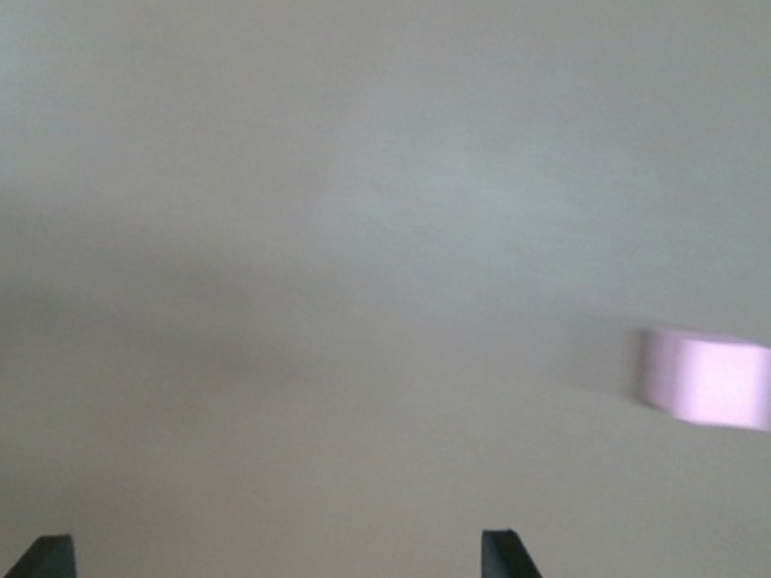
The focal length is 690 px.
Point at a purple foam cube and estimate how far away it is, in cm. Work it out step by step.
Location: (715, 379)
Opposite edges: (706, 423), (717, 335)
Apparent span = sqrt((717 - 706)**2 + (423 - 335)**2) = 89 px
Real span ~ 6.9 cm
Depth = focal length * real span / apparent span = 690 * 6.9 / 89 = 53.5 cm
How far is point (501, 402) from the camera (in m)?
0.576
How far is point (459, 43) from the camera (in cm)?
54.8
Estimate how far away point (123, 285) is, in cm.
57.9
